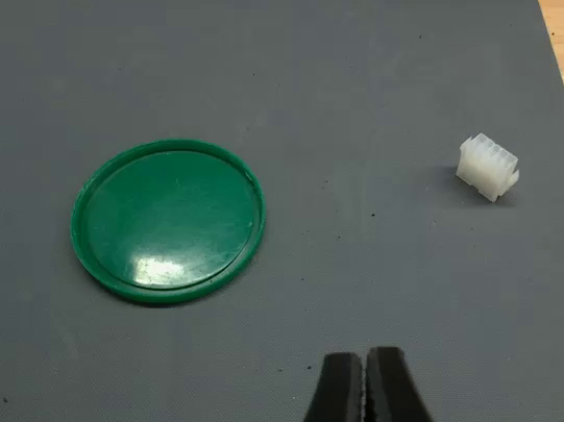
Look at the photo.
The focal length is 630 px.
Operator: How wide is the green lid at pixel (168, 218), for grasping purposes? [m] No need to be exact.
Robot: The green lid at pixel (168, 218): about 0.08 meters.
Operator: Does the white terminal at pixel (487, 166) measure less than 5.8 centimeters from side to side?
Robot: Yep
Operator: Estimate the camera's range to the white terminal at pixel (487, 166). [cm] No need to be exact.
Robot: It's about 30 centimeters away.
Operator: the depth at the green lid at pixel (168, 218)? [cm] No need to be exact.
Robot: The depth is 29 centimeters.
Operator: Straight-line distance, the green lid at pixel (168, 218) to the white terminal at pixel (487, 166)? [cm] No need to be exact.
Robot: They're about 15 centimeters apart.
